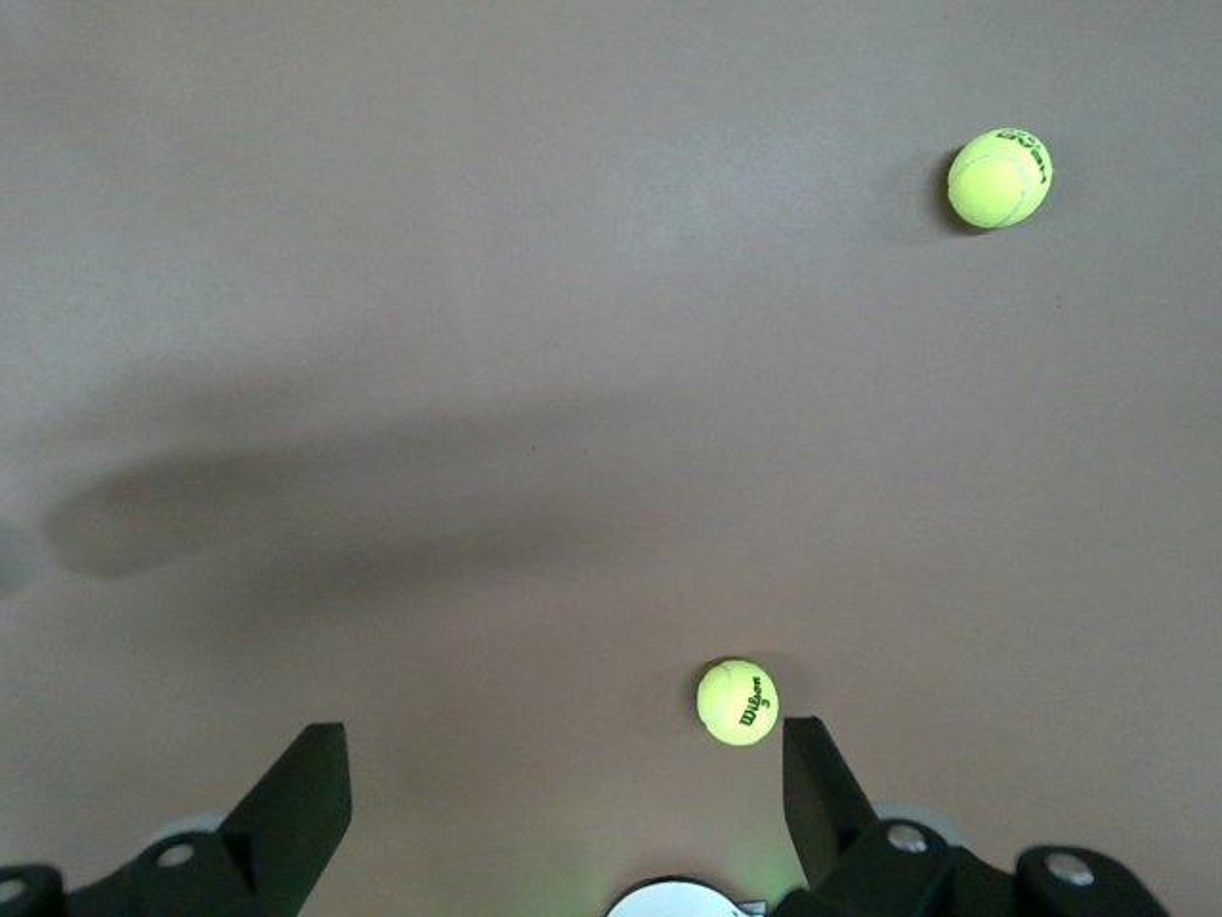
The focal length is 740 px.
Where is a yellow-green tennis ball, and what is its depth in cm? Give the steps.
Location: (999, 180)
Endpoints: (967, 145), (1033, 211)
Size in pixels = √((1033 - 967)² + (211 - 145)²) = 93 px
Physical size ≈ 6.6 cm
Distance = focal length · physical size / size in pixels = 740 · 6.6 / 93 = 52.5 cm
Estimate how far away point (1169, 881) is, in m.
0.71
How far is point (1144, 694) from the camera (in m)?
0.66
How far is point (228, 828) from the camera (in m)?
0.11
